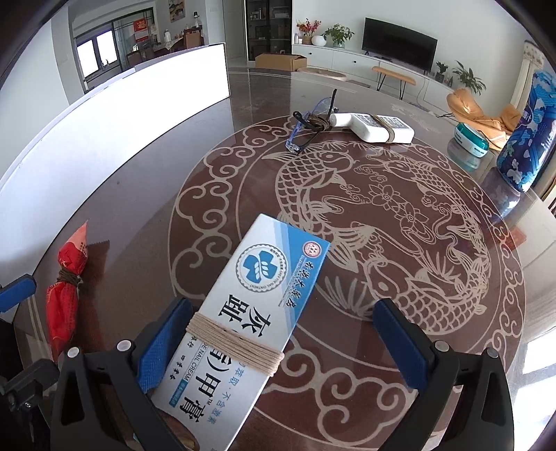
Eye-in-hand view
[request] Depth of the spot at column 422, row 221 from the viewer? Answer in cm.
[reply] 15.0 cm or so.
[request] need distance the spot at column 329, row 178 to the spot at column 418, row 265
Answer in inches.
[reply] That's roughly 4.0 in.
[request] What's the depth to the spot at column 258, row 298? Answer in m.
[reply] About 0.092 m from the camera.
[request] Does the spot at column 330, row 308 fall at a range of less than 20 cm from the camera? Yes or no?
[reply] yes
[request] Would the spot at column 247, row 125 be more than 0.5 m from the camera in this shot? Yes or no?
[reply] no
